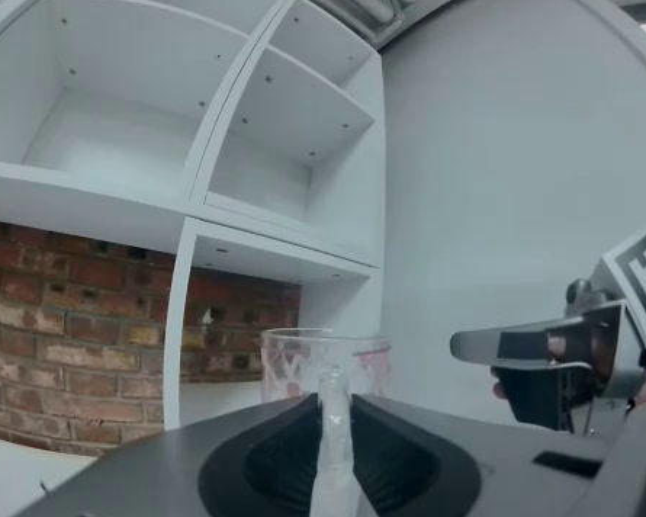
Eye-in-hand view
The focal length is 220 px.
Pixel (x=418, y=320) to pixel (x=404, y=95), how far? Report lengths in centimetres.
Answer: About 100.8 cm
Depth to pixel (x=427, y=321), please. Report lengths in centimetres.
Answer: About 59.6 cm
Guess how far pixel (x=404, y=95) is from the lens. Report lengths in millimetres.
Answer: About 889 mm
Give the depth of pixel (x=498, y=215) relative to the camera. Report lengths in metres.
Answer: About 0.497 m
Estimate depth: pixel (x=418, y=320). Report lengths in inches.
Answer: About 24.3 in
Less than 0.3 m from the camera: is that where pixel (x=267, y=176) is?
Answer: No
